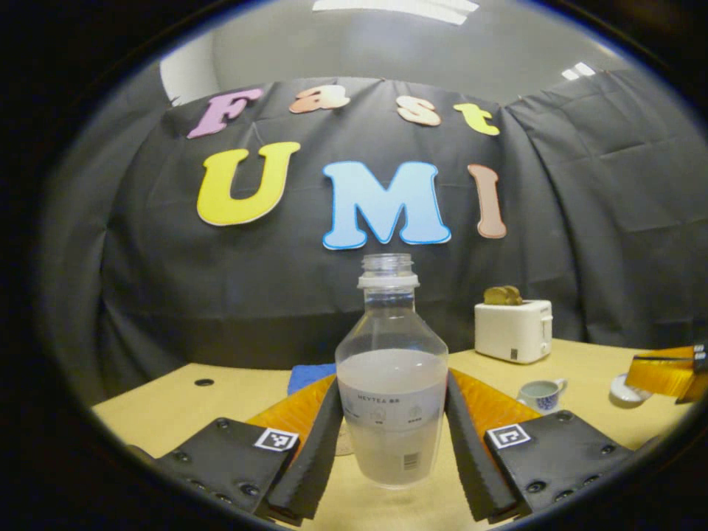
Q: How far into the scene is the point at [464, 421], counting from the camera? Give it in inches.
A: Around 2.9 in
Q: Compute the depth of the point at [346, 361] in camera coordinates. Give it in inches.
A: Around 4.4 in
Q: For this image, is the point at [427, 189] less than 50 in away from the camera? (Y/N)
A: Y
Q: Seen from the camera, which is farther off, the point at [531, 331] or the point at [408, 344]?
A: The point at [531, 331]
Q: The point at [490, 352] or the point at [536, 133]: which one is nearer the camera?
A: The point at [490, 352]
